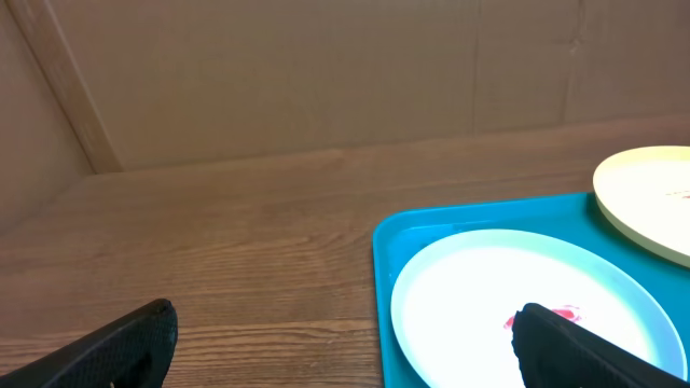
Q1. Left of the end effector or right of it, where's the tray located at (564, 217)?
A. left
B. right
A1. B

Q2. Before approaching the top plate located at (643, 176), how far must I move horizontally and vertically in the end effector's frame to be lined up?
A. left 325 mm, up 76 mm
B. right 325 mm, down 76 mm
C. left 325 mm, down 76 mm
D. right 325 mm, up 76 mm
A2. B

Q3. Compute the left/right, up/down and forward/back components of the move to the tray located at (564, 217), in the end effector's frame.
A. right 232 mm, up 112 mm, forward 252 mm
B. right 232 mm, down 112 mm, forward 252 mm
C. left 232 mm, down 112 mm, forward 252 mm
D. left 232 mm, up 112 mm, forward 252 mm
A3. B

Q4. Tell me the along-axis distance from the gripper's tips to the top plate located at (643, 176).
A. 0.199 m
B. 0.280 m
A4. B

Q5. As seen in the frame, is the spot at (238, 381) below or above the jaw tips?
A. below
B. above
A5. A

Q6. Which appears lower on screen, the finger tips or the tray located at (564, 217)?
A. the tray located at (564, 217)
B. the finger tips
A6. B

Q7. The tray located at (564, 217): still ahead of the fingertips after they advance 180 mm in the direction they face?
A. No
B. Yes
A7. B

